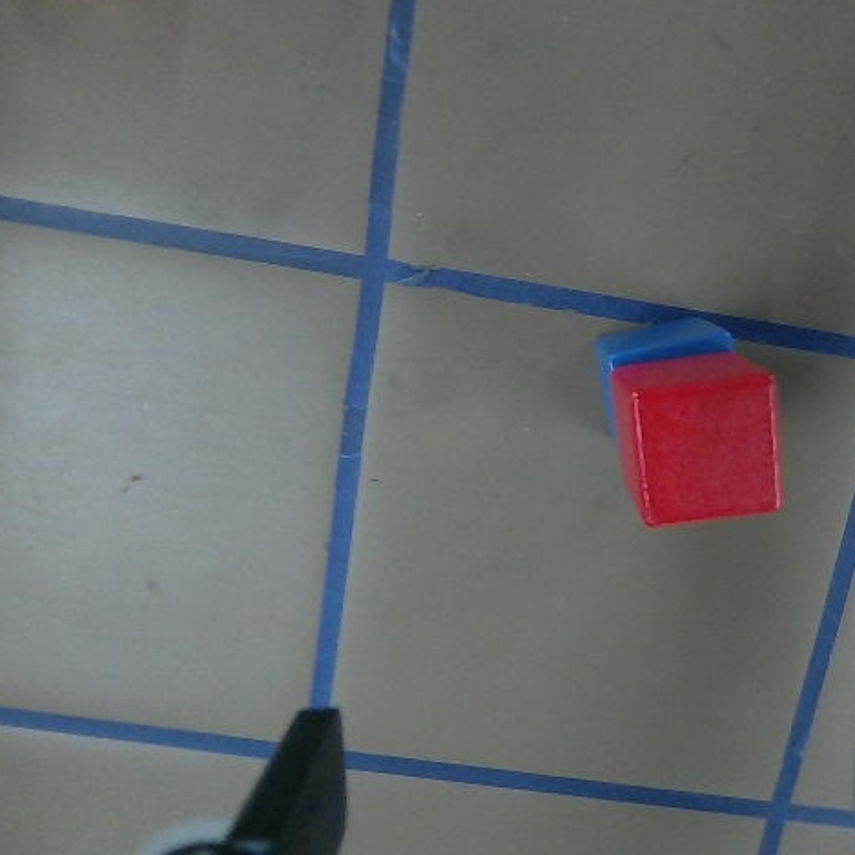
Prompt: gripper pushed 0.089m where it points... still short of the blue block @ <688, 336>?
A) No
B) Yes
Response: B)

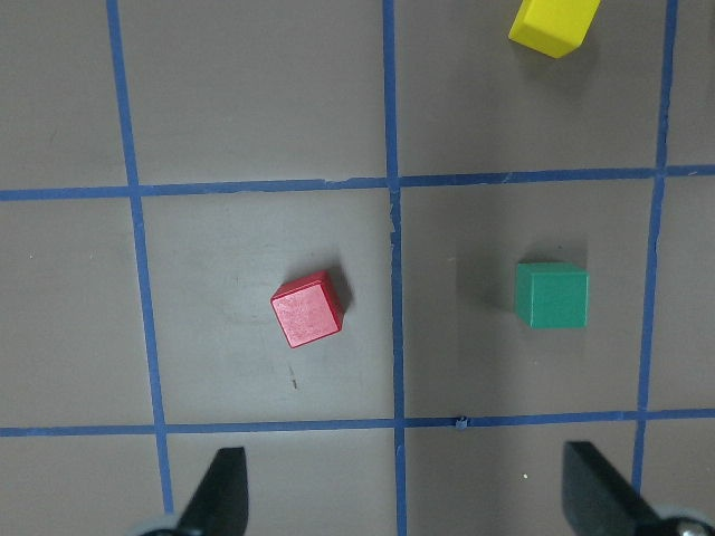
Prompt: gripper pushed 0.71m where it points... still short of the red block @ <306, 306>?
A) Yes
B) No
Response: B)

